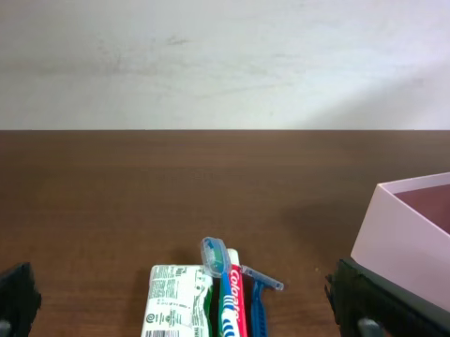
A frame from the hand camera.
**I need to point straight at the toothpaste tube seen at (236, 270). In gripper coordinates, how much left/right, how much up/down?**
Right: 4.7 cm and down: 13.6 cm

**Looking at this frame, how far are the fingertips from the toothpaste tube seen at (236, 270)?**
Approximately 20.3 cm

